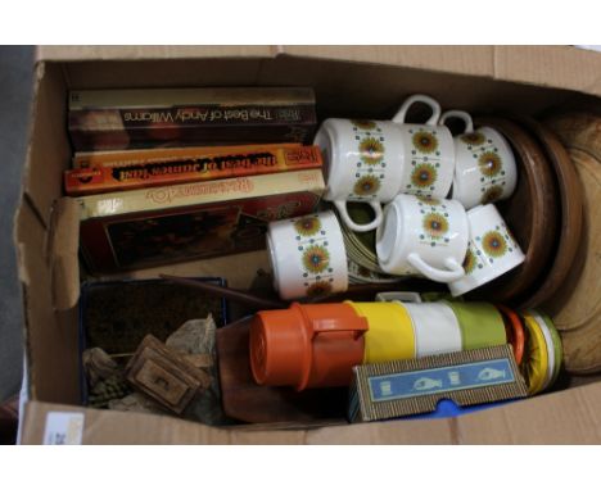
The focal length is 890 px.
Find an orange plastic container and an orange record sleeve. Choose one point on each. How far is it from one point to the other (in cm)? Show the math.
Orange plastic container: pixel (307, 345), depth ≈ 103.3 cm
Orange record sleeve: pixel (182, 167), depth ≈ 105.5 cm
Offset across the image ≈ 25.6 cm
Depth offset = 105.5 - 103.3 = 2.2 cm
Distance = √(offset across the image² + depth offset²) = √(25.6² + 2.2²) = 25.7 cm
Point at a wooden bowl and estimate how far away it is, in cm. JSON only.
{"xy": [565, 214], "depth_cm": 106.3}
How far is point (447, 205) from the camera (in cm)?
112.0
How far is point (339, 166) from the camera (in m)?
1.090
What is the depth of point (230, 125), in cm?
108.7
